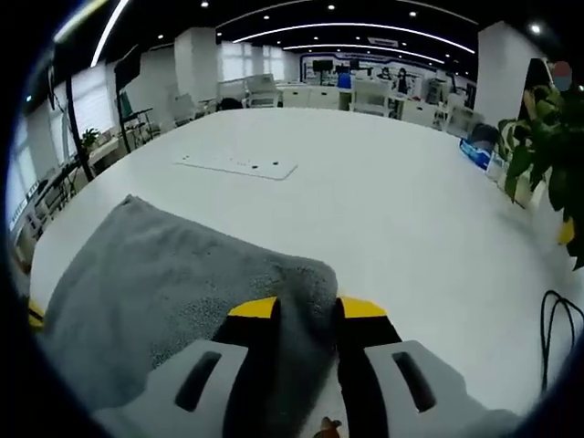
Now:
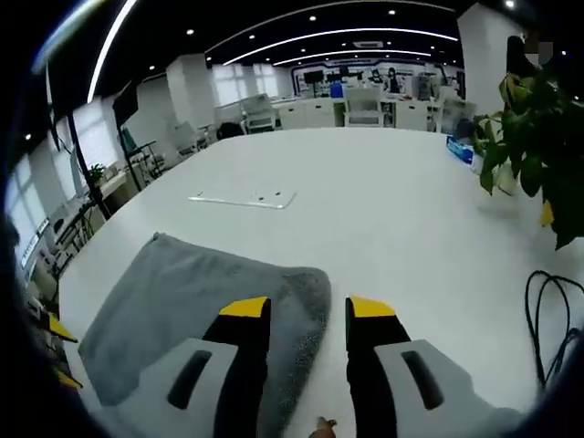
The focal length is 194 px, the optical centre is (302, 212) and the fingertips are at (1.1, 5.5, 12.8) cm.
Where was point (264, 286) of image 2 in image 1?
[247, 274]
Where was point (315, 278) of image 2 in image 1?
[319, 273]
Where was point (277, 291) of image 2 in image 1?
[265, 281]
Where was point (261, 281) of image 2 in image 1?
[245, 267]
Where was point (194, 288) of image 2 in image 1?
[158, 267]
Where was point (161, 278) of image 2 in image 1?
[122, 250]
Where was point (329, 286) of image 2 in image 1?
[336, 286]
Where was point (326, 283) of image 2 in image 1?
[333, 282]
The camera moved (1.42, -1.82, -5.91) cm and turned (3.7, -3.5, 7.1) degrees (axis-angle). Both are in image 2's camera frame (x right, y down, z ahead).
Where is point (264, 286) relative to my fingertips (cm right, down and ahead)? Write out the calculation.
In image 1: (247, 274)
Lens distortion: small
Without the rotation = (247, 274) rotated by (-3.7, 3.5, -7.1) degrees = (267, 293)
Parallax in y = 293 − 286 = 7 px, too small to triangulate
Depth by eye ≈ 20.8 cm
Right of the camera ≈ -4.4 cm
Down from the camera ≈ 8.5 cm
From the fingertips = (right, down, depth) − fingertips = (-4.4, 8.5, 20.8) − (1.1, 5.5, 12.8) = (-5.5, 3.0, 8.0) cm
Between the fingers? no
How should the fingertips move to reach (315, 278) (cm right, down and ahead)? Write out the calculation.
In image 1: (319, 273)
Lens distortion: small
Without the rotation = (319, 273) rotated by (-3.7, 3.5, -7.1) degrees = (340, 284)
Parallax in x = 340 − 315 = 25 px
Pixels from centre = 340 − 302 = 38 px
Depth = (focal length × move right − pixels from centre × move ahead) / parallax = (194 × 1.42 − 38 × (-5.91)) / 25 = (275.48 − (-224.58)) / 25 = 500.06 / 25 = 20.0 cm
Right of the camera ≈ 1.4 cm
Down from the camera ≈ 7.1 cm
From the fingertips = (right, down, depth) − fingertips = (1.4, 7.1, 20.0) − (1.1, 5.5, 12.8) = (0.3, 1.6, 7.2) cm
Between the fingers? no
